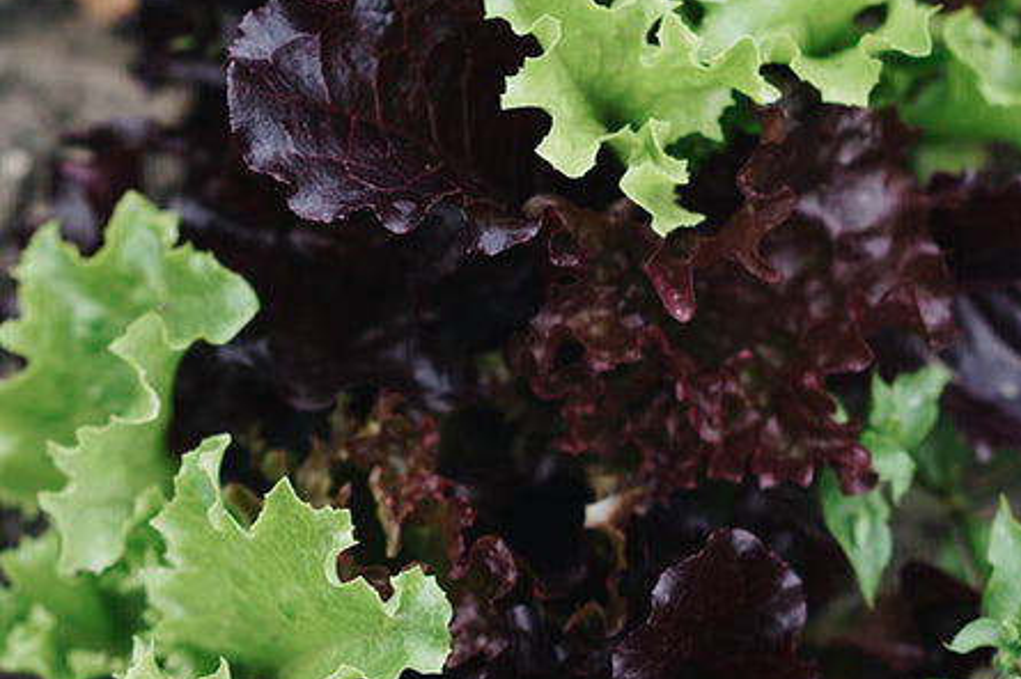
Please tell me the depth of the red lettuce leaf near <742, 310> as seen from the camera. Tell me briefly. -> Somewhere near 0.593 meters.
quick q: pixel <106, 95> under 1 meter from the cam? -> yes
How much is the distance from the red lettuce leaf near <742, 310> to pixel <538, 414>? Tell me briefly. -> Somewhere around 0.069 meters.
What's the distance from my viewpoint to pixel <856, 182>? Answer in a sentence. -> The depth is 0.601 meters.
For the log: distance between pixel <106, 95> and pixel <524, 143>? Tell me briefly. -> ~0.223 meters
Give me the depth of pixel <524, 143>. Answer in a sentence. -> It's 0.587 meters away.
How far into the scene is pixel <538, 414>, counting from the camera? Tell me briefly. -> Close to 0.613 meters.
